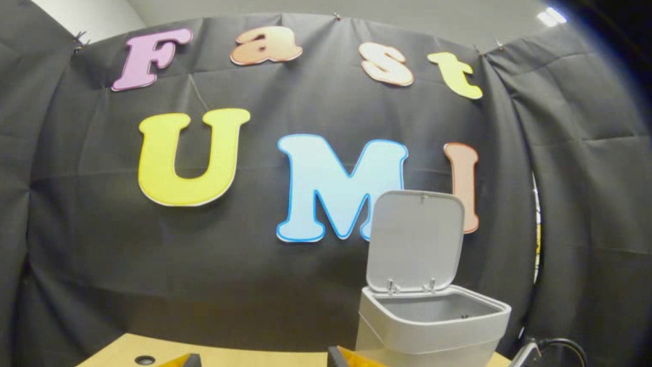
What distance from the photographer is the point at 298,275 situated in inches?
27.55

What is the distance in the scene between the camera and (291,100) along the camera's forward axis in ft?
2.741

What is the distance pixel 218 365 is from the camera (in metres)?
0.516

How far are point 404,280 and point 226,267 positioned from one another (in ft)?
1.529

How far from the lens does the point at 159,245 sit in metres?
0.638

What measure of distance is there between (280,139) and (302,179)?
151 millimetres

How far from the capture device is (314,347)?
669mm

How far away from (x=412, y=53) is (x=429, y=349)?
109.4cm

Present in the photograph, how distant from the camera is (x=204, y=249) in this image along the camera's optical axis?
0.664 metres

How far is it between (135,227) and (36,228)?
1.424ft

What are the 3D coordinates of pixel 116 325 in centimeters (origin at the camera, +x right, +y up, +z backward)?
(-65.1, -49.3, -55.2)

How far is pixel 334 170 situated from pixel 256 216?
26.4 cm

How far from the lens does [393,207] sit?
49.7 centimetres

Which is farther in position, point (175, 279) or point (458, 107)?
point (458, 107)

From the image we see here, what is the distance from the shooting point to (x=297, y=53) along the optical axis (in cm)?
90.3

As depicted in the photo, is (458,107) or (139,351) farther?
(458,107)

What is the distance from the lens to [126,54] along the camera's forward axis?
2.541 ft

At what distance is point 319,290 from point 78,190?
85.0 centimetres

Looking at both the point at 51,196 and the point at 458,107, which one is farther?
the point at 458,107

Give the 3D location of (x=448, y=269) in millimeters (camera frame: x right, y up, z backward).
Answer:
(261, -181, -495)

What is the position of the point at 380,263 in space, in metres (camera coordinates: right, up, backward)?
(0.109, -0.166, -0.491)
